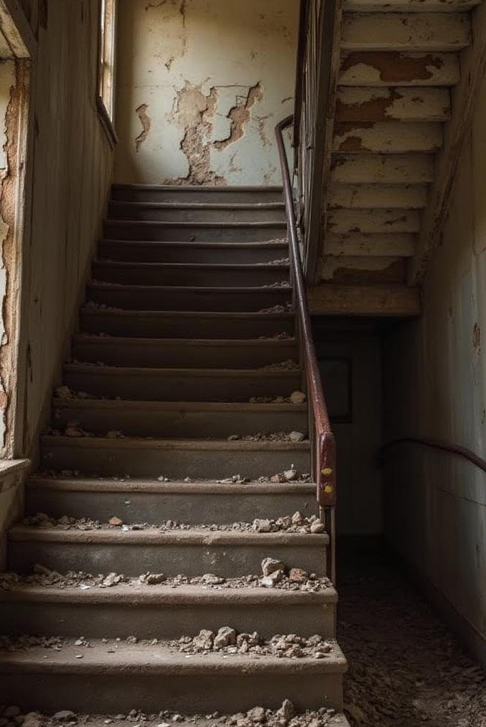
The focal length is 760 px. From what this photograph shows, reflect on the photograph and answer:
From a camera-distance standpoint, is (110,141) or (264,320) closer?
(264,320)

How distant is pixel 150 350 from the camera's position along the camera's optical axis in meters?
4.35

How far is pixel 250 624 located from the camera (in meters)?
2.95

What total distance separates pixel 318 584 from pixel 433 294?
2249 mm

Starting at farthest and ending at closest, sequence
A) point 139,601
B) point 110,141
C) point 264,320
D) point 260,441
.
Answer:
point 110,141, point 264,320, point 260,441, point 139,601

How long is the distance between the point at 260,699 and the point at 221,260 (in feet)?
10.7

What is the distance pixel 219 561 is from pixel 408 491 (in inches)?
107

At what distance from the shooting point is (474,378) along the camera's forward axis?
387 cm

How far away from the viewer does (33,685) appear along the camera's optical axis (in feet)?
8.86

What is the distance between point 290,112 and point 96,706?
5.28 meters

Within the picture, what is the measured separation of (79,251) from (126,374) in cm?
94

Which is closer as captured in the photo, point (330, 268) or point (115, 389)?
point (115, 389)

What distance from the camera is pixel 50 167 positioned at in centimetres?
359

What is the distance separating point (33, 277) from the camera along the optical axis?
3.31 meters

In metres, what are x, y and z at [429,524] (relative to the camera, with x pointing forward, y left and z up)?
(4.92, -1.17, -1.01)

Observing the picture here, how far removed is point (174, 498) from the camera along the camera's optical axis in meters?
3.38

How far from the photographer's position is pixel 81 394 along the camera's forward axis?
13.4ft

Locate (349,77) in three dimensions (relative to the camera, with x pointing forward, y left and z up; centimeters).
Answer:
(370, -53, 142)

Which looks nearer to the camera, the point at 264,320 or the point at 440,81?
the point at 440,81

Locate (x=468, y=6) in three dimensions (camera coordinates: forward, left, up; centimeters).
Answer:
(344, -104, 165)

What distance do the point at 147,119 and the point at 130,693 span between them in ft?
16.7

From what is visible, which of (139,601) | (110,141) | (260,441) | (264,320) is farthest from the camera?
(110,141)

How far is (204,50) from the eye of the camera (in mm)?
6612
